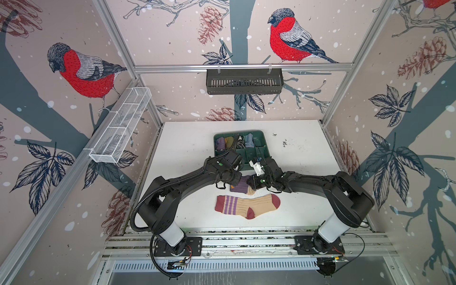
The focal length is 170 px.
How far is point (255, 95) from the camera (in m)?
1.117
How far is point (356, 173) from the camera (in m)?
0.949
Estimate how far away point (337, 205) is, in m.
0.469
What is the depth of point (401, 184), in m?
0.686
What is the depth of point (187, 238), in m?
0.671
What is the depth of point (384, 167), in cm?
76.0
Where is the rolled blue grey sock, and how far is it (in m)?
(249, 143), 1.021 m
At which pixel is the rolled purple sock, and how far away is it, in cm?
(221, 143), 102.3 cm
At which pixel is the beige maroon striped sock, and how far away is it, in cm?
(249, 208), 84.4 cm
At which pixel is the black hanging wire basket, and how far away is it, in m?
(238, 83), 1.074 m
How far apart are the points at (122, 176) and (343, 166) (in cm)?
124.6
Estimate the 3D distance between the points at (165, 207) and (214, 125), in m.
0.848
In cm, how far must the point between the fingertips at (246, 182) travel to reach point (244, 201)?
9.5
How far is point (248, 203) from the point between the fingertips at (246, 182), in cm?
10.3
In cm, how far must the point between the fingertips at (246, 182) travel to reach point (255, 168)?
10.7
